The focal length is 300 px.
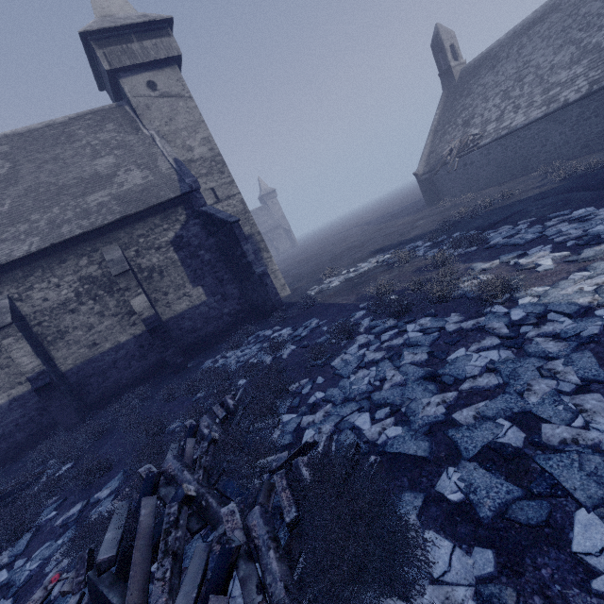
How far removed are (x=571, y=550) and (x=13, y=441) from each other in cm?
1692

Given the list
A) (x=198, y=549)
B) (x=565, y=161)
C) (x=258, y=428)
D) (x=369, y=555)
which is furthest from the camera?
(x=565, y=161)

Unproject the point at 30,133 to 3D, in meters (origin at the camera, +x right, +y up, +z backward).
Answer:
(-13.06, 8.11, -14.53)

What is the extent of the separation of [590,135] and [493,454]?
21080 millimetres

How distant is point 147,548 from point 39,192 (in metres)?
15.6

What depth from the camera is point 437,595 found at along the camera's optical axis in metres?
2.37

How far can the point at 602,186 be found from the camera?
397 inches

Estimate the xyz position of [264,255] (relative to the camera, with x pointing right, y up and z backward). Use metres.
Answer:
(-2.22, 2.79, -18.02)

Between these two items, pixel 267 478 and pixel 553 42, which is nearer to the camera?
pixel 267 478

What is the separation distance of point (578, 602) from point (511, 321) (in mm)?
4083

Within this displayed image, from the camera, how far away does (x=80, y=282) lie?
12.6 m

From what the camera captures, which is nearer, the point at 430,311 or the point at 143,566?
the point at 143,566

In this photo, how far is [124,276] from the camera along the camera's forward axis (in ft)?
40.2

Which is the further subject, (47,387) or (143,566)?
(47,387)

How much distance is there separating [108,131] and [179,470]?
17.0 meters

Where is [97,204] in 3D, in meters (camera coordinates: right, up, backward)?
(-8.85, 4.23, -13.08)

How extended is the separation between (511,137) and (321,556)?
24.4 metres

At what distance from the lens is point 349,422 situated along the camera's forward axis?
4.81 m

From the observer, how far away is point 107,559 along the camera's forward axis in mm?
3793

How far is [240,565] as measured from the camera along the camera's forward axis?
9.98 feet

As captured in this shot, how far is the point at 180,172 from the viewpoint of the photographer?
13969 millimetres

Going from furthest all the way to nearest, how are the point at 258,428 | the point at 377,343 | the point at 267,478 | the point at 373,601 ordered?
the point at 377,343 → the point at 258,428 → the point at 267,478 → the point at 373,601

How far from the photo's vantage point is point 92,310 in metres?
12.8
